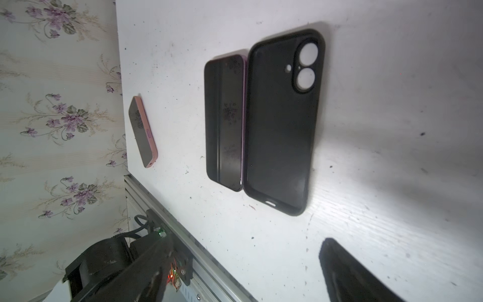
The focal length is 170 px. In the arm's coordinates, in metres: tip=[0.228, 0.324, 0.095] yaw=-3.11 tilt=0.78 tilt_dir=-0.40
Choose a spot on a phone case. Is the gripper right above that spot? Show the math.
Phone case: at (280, 114)
Where the gripper would land: (304, 195)
Error right in the picture ≈ -0.026 m
Error up in the picture ≈ 0.069 m
Picture right, in the arm's axes = (cos(yaw), sin(yaw)) = (cos(-3.11), sin(-3.11)) = (-1.000, -0.032)
Picture up, in the arm's axes = (-sin(yaw), cos(yaw)) = (0.032, -1.000)
Move = error right × picture right + error up × picture up = -0.026 × (-1.000, -0.032) + 0.069 × (0.032, -1.000) = (0.028, -0.068) m
Goal = tip + move = (0.228, 0.324) + (0.028, -0.068) = (0.256, 0.256) m
Length of the move = √(0.028² + (-0.068)²) = 0.074 m
Lined up (within 0.02 m)? 0.074 ≥ 0.02, so no
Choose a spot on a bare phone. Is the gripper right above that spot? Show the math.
Bare phone: at (143, 135)
Where the gripper would land: (304, 195)
Error right in the picture ≈ -0.369 m
Error up in the picture ≈ 0.029 m
Picture right, in the arm's axes = (cos(yaw), sin(yaw)) = (cos(-3.11), sin(-3.11)) = (-1.000, -0.032)
Picture up, in the arm's axes = (-sin(yaw), cos(yaw)) = (0.032, -1.000)
Move = error right × picture right + error up × picture up = -0.369 × (-1.000, -0.032) + 0.029 × (0.032, -1.000) = (0.370, -0.017) m
Goal = tip + move = (0.228, 0.324) + (0.370, -0.017) = (0.598, 0.307) m
Length of the move = √(0.370² + (-0.017)²) = 0.370 m
Lined up (within 0.02 m)? 0.370 ≥ 0.02, so no
